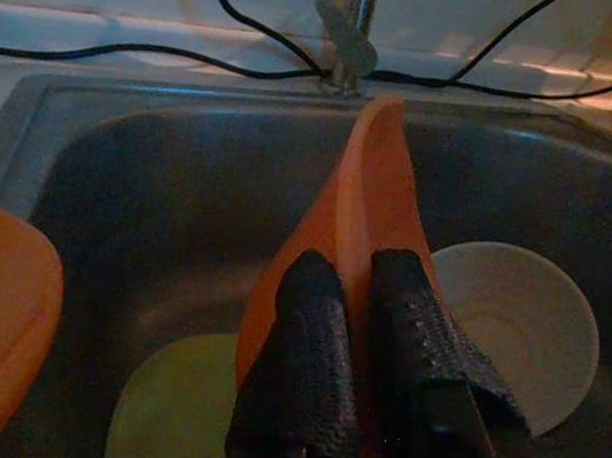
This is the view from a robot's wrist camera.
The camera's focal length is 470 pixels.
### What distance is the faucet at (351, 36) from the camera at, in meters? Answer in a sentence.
The distance between the lens and the faucet at (351, 36) is 0.358 m.

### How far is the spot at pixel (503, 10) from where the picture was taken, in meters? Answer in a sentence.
The camera sees the spot at pixel (503, 10) at a depth of 0.477 m.

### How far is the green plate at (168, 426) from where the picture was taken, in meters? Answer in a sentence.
The distance from the camera to the green plate at (168, 426) is 0.288 m.

